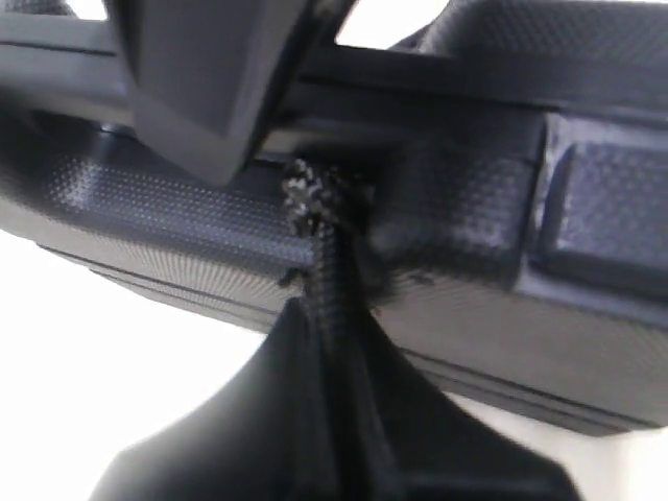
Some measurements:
Question: At what distance from the camera does pixel (34, 141) appear? (Unit: centimeters) Just the number.
Answer: 14.7

Question: distance from pixel (182, 231) to pixel (287, 246)? (Unit: centimeters) Just the number.
Answer: 3.0

Question: Please verify whether the lens is less than 4.7 cm from pixel (335, 217).
Answer: No

Question: Work out how far pixel (564, 144) is from the camera's viewpoint. (Unit: centimeters) Just the number.
Answer: 9.5

Question: What's the camera depth reading for pixel (182, 231)? (Unit: centimeters) Just the number.
Answer: 13.7

Question: How far is it from pixel (109, 207) over to pixel (335, 217)? (Unit: centimeters) Just the number.
Answer: 7.1

